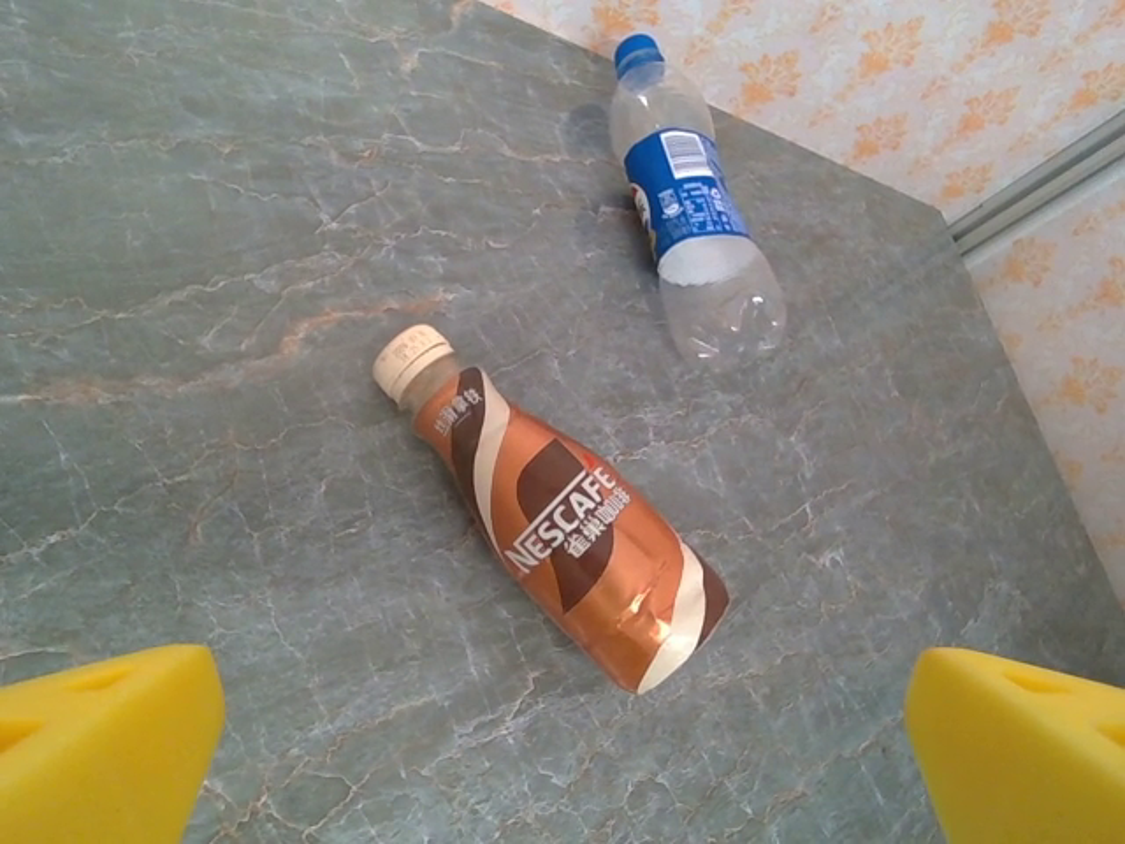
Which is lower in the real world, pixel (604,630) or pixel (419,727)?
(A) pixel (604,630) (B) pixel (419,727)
B
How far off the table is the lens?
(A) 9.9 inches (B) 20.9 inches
A
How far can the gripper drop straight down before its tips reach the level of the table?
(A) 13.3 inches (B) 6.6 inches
B
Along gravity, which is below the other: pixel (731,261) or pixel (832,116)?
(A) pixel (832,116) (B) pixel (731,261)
A
